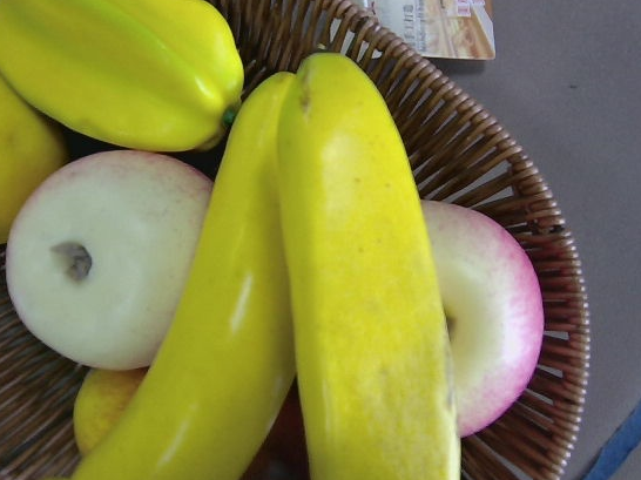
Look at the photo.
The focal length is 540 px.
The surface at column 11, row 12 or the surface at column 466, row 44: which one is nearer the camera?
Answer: The surface at column 11, row 12 is the nearer one.
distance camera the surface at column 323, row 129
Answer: Roughly 12.3 cm from the viewpoint.
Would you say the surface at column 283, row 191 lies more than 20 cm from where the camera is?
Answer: no
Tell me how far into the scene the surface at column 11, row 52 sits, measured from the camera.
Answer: It's 19.7 cm away.
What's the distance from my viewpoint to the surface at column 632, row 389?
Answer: Approximately 22.8 cm.
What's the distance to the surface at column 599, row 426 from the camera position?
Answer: It's roughly 23.0 cm from the lens.
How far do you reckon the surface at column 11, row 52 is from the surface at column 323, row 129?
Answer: The distance is about 14.2 cm.
